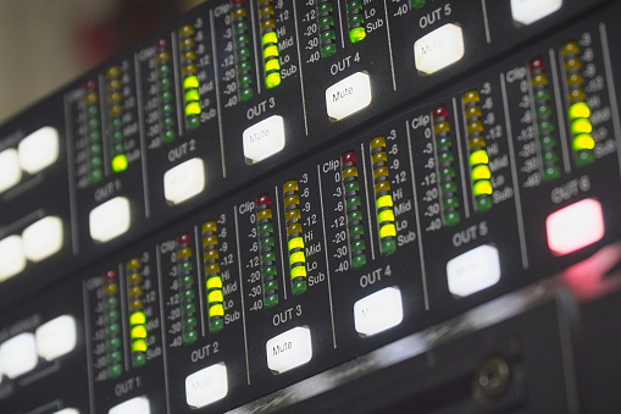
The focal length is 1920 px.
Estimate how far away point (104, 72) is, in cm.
46.7
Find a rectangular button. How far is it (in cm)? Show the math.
Pixel: (575, 226)
Edge pixels: (548, 244), (600, 210)
Span in the image = √((600 - 548)² + (244 - 210)²) = 62 px
Actual span ≈ 1.2 cm
Depth = focal length · actual span / span in the image = 1920 · 1.2 / 62 = 37.2 cm
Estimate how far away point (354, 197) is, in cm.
39.4
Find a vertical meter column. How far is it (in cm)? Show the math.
Pixel: (586, 100)
Edge pixels: (582, 34), (592, 163)
Span in the image = √((592 - 582)² + (163 - 34)²) = 129 px
Actual span ≈ 2.4 cm
Depth = focal length · actual span / span in the image = 1920 · 2.4 / 129 = 35.7 cm
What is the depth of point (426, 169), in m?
0.382
